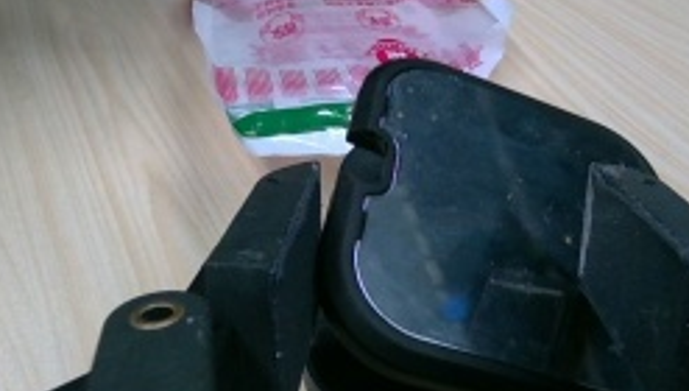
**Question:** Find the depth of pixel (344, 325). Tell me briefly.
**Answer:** Estimated at 92 millimeters.

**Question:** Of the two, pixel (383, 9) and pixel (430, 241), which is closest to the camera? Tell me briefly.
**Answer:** Closer: pixel (430, 241)

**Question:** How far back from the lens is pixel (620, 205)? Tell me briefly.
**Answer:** Depth: 85 millimeters.

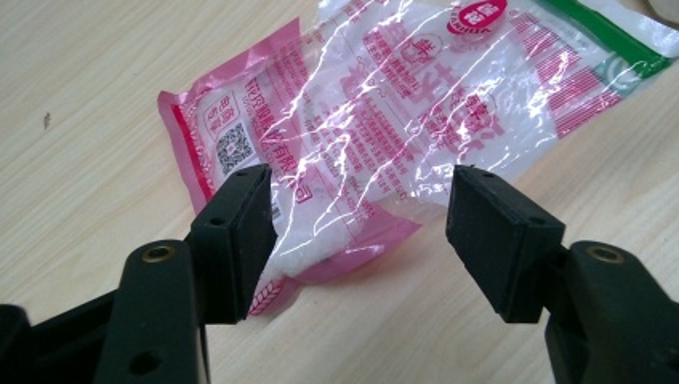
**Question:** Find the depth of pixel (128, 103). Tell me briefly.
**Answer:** Estimated at 251 millimeters.

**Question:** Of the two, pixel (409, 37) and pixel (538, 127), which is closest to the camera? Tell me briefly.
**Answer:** Closer: pixel (538, 127)

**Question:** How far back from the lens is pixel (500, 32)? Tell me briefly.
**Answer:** Depth: 159 millimeters.

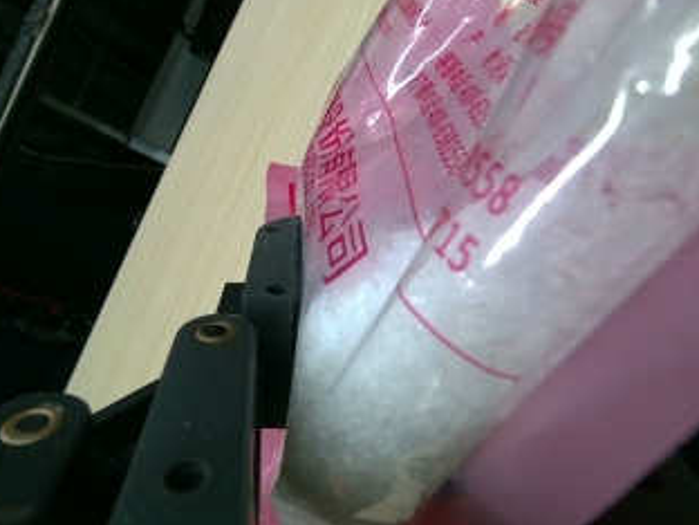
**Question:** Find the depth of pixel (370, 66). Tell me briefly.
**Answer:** Estimated at 120 millimeters.

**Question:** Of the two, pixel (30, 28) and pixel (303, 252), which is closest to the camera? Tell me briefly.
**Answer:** Closer: pixel (303, 252)

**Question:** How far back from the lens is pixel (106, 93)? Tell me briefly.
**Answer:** Depth: 1463 millimeters.

